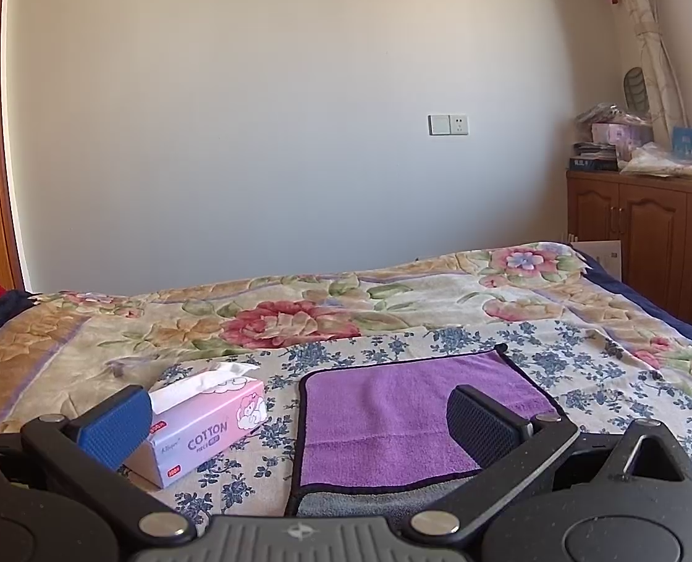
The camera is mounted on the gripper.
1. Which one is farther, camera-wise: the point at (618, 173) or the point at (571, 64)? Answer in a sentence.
That would be the point at (571, 64).
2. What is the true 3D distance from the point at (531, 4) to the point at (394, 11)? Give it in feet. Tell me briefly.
About 2.2 feet.
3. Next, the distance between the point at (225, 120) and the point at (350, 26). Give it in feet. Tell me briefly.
Around 2.1 feet.
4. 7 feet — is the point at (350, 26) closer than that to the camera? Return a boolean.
true
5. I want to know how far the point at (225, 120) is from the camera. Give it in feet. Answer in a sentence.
It's roughly 5.6 feet from the lens.
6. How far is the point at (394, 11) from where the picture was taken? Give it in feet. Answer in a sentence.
The point at (394, 11) sits about 5.5 feet away.
